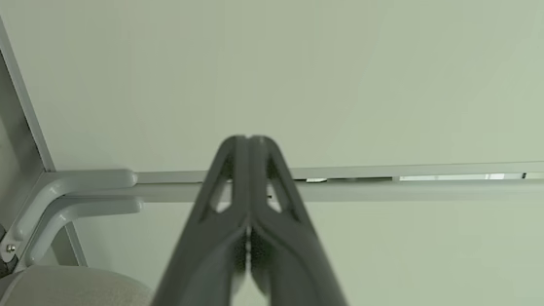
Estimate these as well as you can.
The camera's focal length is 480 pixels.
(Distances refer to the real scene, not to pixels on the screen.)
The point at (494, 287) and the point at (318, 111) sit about 62 centimetres from each other.
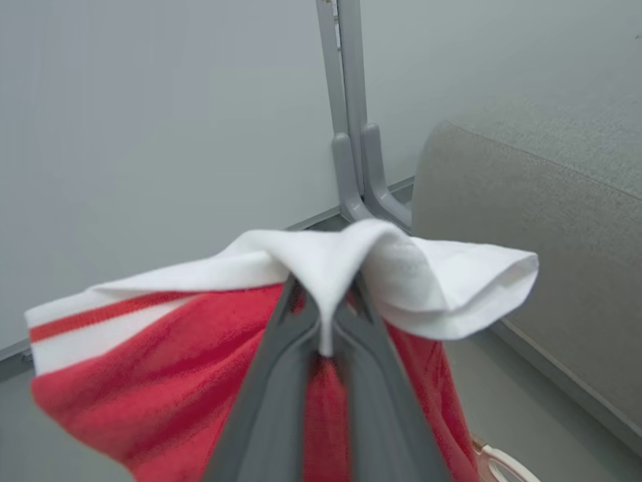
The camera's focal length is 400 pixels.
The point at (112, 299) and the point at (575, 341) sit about 47 centimetres from each other.
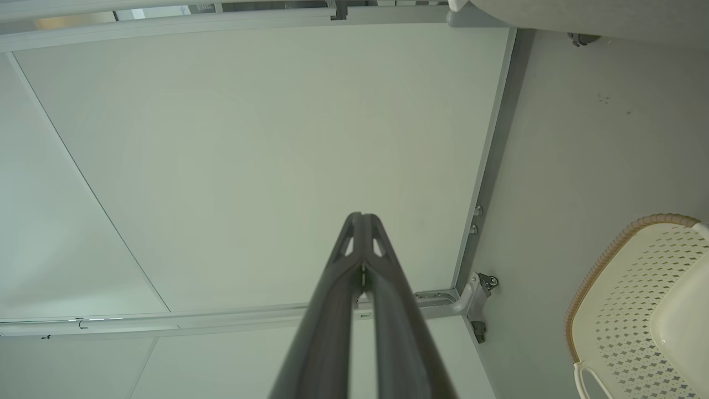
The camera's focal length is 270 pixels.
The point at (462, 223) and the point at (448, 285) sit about 32 centimetres from each other.
